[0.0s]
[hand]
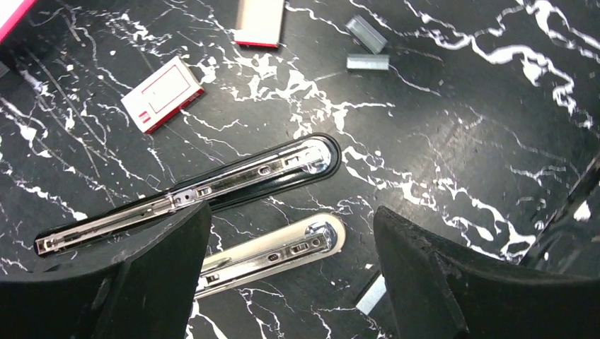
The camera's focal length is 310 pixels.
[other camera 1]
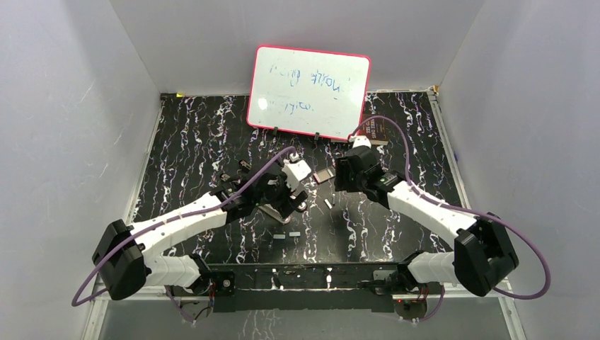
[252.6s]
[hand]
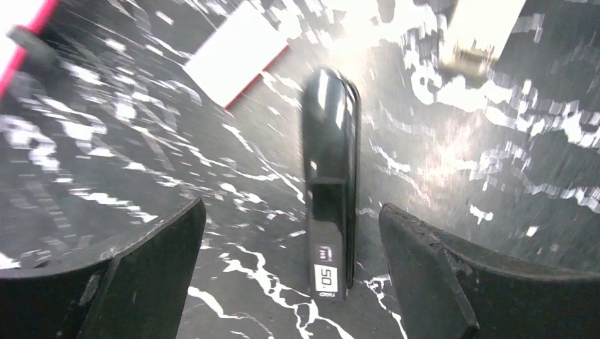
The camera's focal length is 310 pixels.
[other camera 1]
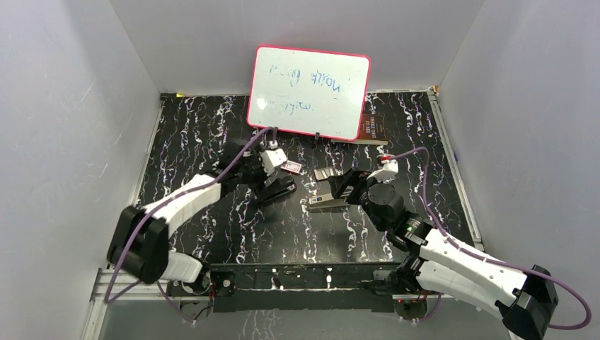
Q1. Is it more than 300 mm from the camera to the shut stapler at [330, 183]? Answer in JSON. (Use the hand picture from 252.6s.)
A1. {"answer": false}

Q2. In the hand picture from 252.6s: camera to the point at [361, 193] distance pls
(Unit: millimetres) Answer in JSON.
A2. {"answer_mm": 227}

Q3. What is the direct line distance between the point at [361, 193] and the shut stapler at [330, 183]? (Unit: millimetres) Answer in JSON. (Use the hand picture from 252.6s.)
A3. {"answer_mm": 55}

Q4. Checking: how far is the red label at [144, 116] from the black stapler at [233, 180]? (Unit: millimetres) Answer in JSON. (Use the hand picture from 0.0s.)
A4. {"answer_mm": 110}

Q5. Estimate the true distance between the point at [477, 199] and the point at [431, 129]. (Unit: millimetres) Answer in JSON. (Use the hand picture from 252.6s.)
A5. {"answer_mm": 60}

